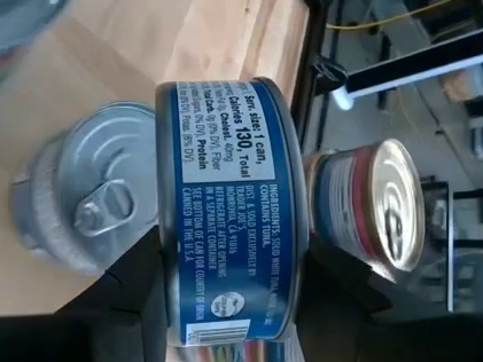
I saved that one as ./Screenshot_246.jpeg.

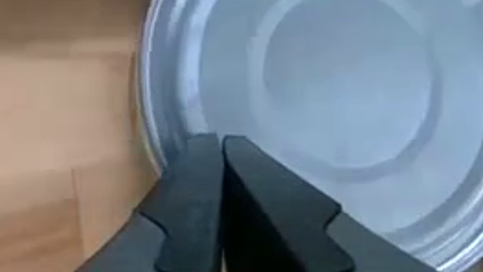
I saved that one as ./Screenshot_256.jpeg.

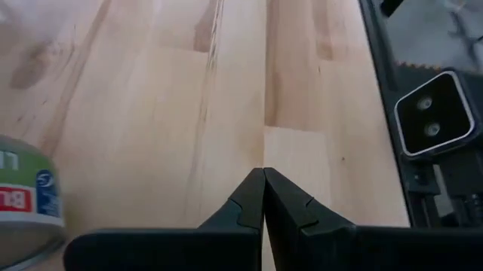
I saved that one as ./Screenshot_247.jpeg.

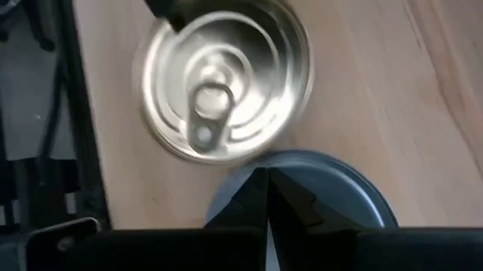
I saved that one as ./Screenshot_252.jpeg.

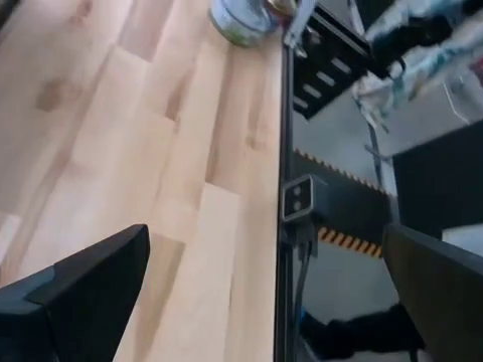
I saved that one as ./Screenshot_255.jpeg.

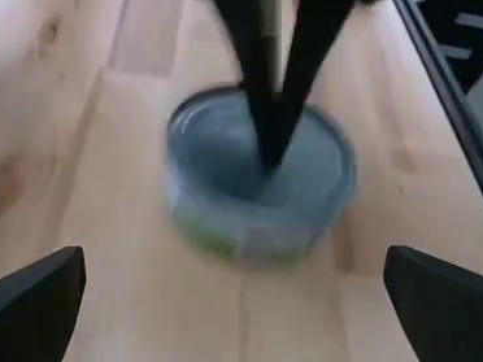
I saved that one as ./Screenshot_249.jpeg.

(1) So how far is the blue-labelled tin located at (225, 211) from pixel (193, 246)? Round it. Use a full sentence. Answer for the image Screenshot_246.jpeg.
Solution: The distance of the blue-labelled tin located at (225, 211) from pixel (193, 246) is about 0.01 metres.
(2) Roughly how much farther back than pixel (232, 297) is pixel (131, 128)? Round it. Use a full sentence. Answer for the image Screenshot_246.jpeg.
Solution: Measured from the camera, pixel (131, 128) sits behind pixel (232, 297) by 0.08 metres.
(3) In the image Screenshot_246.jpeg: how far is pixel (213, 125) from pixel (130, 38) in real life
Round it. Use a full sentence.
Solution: The vector from pixel (130, 38) to pixel (213, 125) has a length of 0.27 metres.
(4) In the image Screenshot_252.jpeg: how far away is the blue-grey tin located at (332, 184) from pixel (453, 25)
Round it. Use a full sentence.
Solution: Measured point to point, pixel (453, 25) and the blue-grey tin located at (332, 184) are 0.10 metres apart.
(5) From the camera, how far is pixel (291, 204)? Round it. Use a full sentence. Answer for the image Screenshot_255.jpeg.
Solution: Measured from the camera, pixel (291, 204) is 0.35 metres away.
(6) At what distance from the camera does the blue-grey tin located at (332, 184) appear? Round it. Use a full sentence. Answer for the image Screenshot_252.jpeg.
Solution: The blue-grey tin located at (332, 184) sits 0.11 metres from the camera.
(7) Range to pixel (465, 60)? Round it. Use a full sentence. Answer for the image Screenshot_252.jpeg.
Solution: The camera sees pixel (465, 60) at a depth of 0.12 metres.
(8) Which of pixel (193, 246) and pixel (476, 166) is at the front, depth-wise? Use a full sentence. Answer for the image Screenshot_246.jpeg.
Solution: Measured from the camera, the closer of pixel (193, 246) and pixel (476, 166) is pixel (193, 246).
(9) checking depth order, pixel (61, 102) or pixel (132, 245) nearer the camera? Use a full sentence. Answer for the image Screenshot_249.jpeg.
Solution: Of pixel (61, 102) and pixel (132, 245), the lower depth value goes to pixel (132, 245).
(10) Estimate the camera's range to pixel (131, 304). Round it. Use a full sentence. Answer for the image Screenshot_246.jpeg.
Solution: The z-distance from the camera to pixel (131, 304) is 0.06 metres.
